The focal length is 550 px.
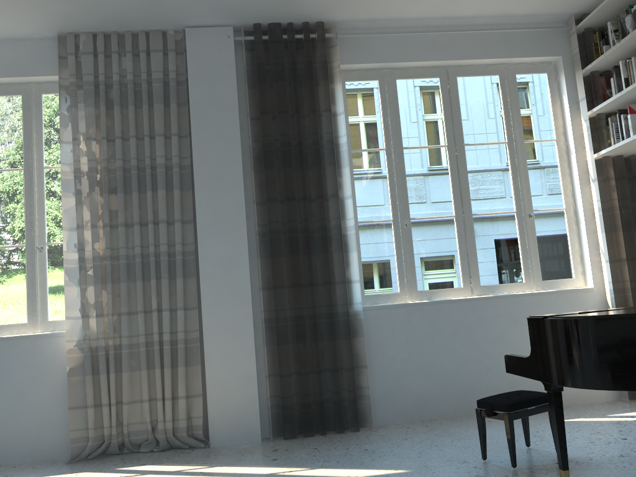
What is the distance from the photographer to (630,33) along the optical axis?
162 inches

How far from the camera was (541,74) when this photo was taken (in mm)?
4833

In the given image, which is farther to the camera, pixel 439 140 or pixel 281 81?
pixel 439 140

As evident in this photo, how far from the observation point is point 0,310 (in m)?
4.19

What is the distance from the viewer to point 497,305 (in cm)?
444

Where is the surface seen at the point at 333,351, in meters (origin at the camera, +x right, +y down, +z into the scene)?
(0.11, 0.80, 4.14)

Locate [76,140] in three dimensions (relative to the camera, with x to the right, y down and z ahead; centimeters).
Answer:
(-184, -80, 419)

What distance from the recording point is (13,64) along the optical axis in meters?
4.31

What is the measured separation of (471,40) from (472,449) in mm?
3303

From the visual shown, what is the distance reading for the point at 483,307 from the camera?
4.43 meters

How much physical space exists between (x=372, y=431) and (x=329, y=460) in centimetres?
75

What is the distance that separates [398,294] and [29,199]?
9.87 feet

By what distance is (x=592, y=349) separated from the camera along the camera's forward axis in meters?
2.23

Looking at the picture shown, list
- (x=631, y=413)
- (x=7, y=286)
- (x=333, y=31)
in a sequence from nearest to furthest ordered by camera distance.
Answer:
1. (x=631, y=413)
2. (x=7, y=286)
3. (x=333, y=31)

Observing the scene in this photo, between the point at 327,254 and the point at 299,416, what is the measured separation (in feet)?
4.10

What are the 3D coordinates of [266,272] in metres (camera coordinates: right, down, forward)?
(-0.40, 0.21, 4.29)

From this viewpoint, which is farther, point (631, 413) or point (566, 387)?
point (566, 387)

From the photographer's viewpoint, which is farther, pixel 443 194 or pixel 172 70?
pixel 443 194

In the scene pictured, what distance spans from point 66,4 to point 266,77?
4.93ft

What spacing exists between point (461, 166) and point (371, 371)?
1.86m

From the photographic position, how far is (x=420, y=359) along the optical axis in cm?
434

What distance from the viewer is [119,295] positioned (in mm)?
4141

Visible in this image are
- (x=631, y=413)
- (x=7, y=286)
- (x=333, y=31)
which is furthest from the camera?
(x=333, y=31)
